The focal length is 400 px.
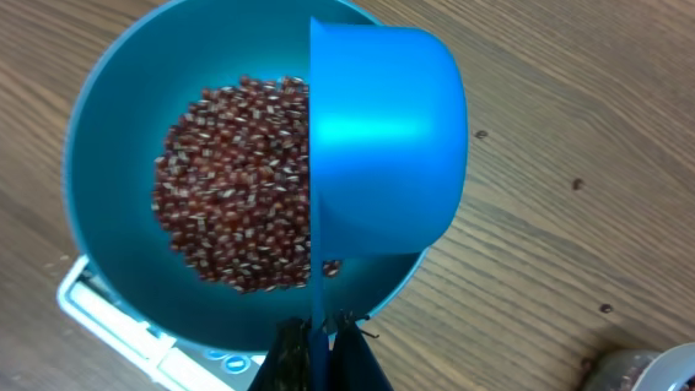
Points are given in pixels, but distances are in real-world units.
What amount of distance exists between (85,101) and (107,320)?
0.470 feet

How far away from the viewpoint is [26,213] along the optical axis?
26.0 cm

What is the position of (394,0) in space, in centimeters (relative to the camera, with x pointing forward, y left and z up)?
(29.9, -3.5, 14.7)

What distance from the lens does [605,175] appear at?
0.293 meters

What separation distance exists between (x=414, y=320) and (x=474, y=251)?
6.3 centimetres

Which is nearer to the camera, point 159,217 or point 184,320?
point 184,320

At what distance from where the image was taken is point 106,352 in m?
0.253

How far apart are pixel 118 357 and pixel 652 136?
1.331ft

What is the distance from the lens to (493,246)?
280 millimetres

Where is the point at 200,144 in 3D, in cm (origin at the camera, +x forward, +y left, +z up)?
(22.1, 8.3, 2.9)

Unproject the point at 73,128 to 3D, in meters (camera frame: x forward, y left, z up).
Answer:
(0.168, 0.120, 0.030)

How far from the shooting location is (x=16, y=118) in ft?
0.878

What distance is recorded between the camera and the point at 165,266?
0.669 feet

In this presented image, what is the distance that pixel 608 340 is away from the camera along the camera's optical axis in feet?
0.911

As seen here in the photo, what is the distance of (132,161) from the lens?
0.677 ft

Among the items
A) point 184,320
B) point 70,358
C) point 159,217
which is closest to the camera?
point 184,320

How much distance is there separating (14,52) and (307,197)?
0.248 meters

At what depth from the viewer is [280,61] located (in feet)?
0.750

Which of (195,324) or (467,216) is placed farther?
(467,216)

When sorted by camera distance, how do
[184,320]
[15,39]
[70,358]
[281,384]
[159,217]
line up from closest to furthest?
[281,384], [184,320], [159,217], [70,358], [15,39]

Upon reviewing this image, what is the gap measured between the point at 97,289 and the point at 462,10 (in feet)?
1.050

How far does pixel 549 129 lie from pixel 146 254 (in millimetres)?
278
